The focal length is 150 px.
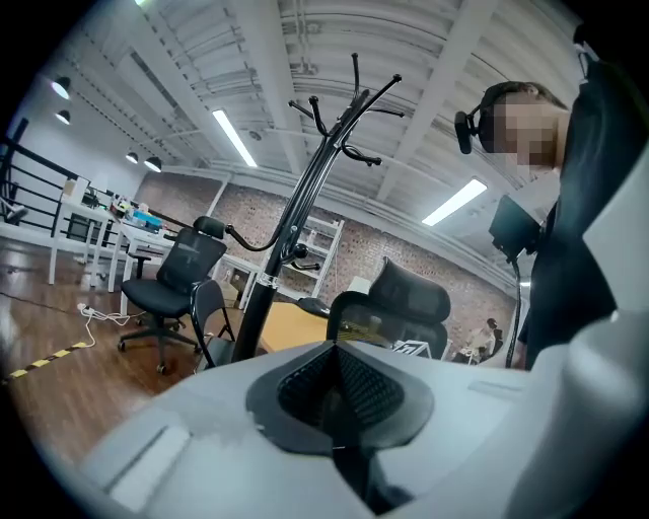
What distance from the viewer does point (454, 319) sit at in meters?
2.85

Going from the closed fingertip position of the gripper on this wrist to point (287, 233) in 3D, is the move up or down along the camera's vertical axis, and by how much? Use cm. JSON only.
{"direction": "up", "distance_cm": 11.9}

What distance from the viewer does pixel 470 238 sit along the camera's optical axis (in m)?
2.46

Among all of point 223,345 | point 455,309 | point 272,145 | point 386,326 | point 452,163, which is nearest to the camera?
point 386,326

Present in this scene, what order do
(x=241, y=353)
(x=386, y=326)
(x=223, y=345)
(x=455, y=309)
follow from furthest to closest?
(x=455, y=309) > (x=223, y=345) > (x=386, y=326) > (x=241, y=353)

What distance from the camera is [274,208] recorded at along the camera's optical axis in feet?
10.68

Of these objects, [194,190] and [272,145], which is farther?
[194,190]

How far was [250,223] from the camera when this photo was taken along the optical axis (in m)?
3.23

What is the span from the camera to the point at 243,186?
3333 millimetres

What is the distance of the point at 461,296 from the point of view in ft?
9.57

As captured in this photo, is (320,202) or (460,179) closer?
(460,179)

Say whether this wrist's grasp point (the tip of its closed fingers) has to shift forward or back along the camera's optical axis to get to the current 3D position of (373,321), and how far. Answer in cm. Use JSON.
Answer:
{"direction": "forward", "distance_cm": 33.0}

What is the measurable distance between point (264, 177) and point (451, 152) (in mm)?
3676

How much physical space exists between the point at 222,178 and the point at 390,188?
13.321 feet

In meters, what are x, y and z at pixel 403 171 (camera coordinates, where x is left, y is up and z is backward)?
(-1.138, 1.448, -2.032)

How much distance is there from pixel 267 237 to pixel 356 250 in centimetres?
193.6

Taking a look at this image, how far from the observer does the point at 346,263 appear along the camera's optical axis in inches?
120.81

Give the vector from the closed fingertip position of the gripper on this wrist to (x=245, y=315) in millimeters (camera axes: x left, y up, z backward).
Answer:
(187, -55, -185)

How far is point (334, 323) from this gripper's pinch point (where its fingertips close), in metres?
0.31

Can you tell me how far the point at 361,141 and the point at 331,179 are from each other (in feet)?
4.11

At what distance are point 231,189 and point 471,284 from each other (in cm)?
647.8

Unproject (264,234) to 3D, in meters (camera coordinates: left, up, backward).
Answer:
(1.442, 0.667, -3.189)

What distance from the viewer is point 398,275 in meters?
0.48

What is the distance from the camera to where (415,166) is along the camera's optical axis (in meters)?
1.86

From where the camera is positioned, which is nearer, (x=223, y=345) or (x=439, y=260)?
(x=223, y=345)

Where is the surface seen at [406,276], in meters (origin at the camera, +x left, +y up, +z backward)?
(-0.263, -0.039, -0.497)

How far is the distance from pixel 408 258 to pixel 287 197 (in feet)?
9.83
